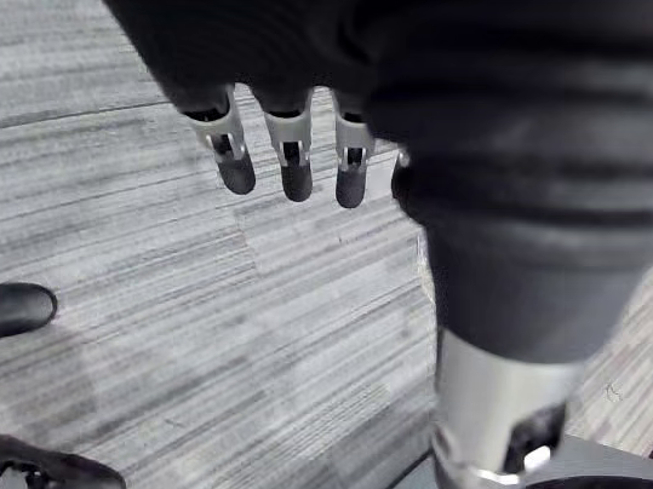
**Question:** Range to point (x=89, y=297)? Report lengths in m.
**Answer:** about 0.517 metres

**Question:** closer to camera: point (x=574, y=314) or point (x=359, y=266)?
**Answer:** point (x=574, y=314)

**Question:** What's the length of the vector from point (x=533, y=414) to point (x=359, y=266)? Report lengths in m.
**Answer:** about 0.644 metres

**Question:** Report the depth value at point (x=533, y=414). Report lengths in m.
**Answer:** about 0.073 metres

**Question:** Camera-to-point (x=192, y=472) range? Report lengths in m.
**Answer:** about 0.541 metres

**Question:** Estimate how far from the lens point (x=247, y=354) is. Report lengths in m.
**Answer:** about 0.601 metres

**Question:** Please give distance of point (x=337, y=454) from point (x=89, y=297). Report lengths in m.
**Answer:** about 0.478 metres

